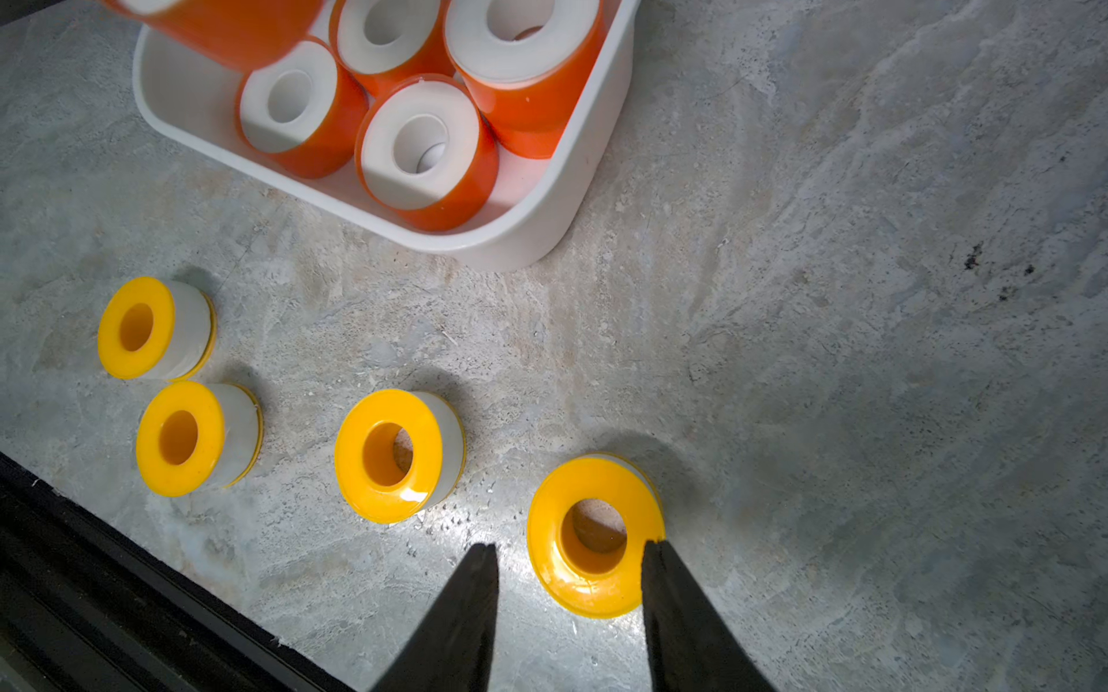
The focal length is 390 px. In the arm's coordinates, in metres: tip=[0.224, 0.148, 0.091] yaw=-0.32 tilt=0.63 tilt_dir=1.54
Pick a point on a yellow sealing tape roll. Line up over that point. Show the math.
Yellow sealing tape roll: at (594, 582)
Going straight down, the gripper lands at: (594, 499)
Offset right in the picture ≈ 0.000 m
Offset up in the picture ≈ -0.029 m
Picture right, in the arm's axes = (cos(yaw), sin(yaw)) = (cos(-0.32), sin(-0.32)) = (0.949, -0.315)
Picture up, in the arm's axes = (-sin(yaw), cos(yaw)) = (0.315, 0.949)
Move = offset right * picture right + offset up * picture up = 0.000 * (0.949, -0.315) + (-0.029) * (0.315, 0.949) = (-0.009, -0.028) m
Goal = tip + move = (0.224, 0.148) + (-0.009, -0.028) = (0.215, 0.120) m
Distance to move = sqrt((-0.009)^2 + (-0.028)^2) = 0.029 m
Lined up before moving (within 0.02 m)? 0.029 >= 0.02, so no
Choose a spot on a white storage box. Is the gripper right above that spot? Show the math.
White storage box: at (186, 87)
Going straight down, the gripper lands at: (594, 499)
Offset right in the picture ≈ -0.223 m
Offset up in the picture ≈ 0.194 m
Picture right, in the arm's axes = (cos(yaw), sin(yaw)) = (cos(-0.32), sin(-0.32)) = (0.949, -0.315)
Picture up, in the arm's axes = (-sin(yaw), cos(yaw)) = (0.315, 0.949)
Move = offset right * picture right + offset up * picture up = -0.223 * (0.949, -0.315) + 0.194 * (0.315, 0.949) = (-0.151, 0.254) m
Goal = tip + move = (0.224, 0.148) + (-0.151, 0.254) = (0.073, 0.402) m
Distance to move = sqrt((-0.151)^2 + 0.254^2) = 0.295 m
Lined up (within 0.02 m)? 0.295 >= 0.02, so no
